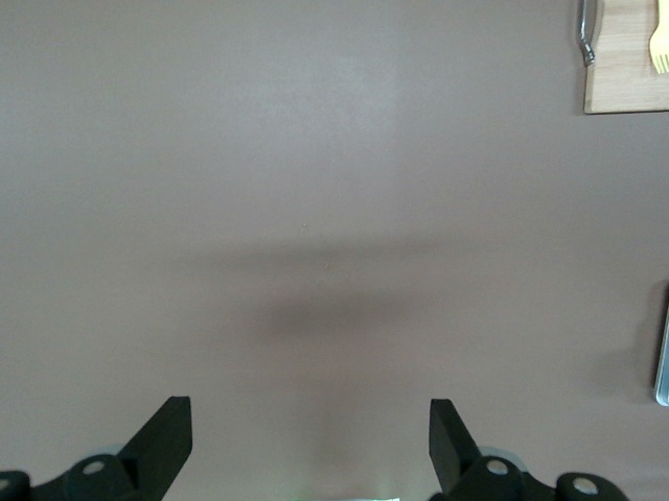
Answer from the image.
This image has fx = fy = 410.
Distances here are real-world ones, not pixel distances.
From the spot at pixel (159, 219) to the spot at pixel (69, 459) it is 0.436 m.
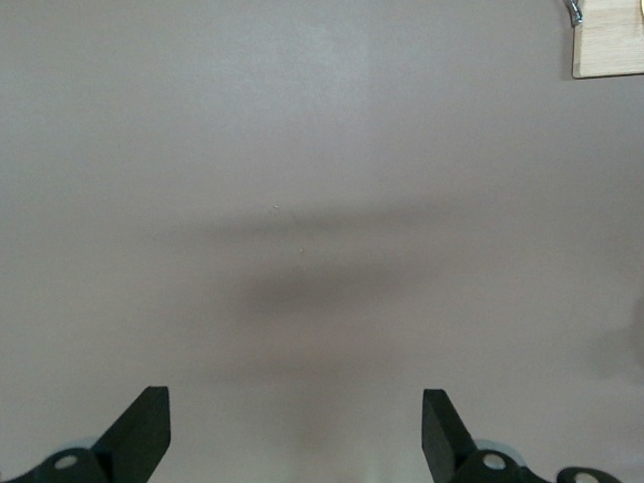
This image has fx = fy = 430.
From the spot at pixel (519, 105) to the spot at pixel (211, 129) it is 0.384 m.
